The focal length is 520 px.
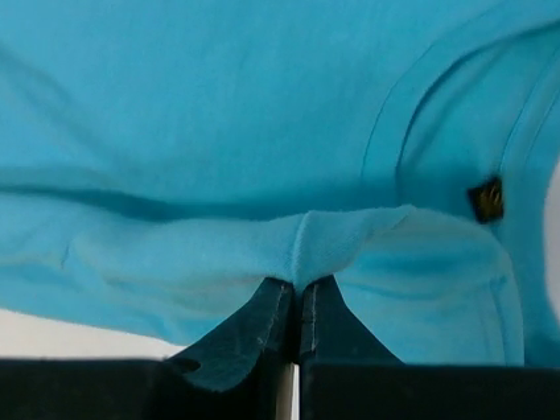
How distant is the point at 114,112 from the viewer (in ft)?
0.880

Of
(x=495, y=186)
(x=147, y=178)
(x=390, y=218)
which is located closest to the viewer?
(x=390, y=218)

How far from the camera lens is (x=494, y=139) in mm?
212

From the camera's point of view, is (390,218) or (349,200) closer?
(390,218)

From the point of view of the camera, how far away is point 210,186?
0.850 feet

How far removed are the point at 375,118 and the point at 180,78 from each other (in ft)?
0.318

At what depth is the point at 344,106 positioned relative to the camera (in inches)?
9.13

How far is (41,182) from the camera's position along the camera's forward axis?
11.37 inches

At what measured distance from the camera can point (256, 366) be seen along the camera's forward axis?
0.246 feet

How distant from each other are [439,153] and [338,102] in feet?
0.165

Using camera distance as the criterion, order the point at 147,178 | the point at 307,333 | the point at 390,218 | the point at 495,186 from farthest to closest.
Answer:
the point at 147,178
the point at 495,186
the point at 390,218
the point at 307,333

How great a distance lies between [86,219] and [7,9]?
11.6cm

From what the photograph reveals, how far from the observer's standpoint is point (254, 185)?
9.92 inches

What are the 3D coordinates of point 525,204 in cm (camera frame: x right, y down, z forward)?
(10.6, -0.3, 21.6)

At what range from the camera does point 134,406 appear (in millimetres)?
33

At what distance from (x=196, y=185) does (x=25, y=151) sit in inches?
3.95

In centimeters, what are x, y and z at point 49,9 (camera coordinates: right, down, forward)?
(-11.6, -10.1, 26.9)

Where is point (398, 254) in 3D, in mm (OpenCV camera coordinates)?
(48, 18, 209)

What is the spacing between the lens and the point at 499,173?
0.216 metres

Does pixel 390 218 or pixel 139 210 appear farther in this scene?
pixel 139 210

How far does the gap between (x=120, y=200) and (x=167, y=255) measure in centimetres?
4.8

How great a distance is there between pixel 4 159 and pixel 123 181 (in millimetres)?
73
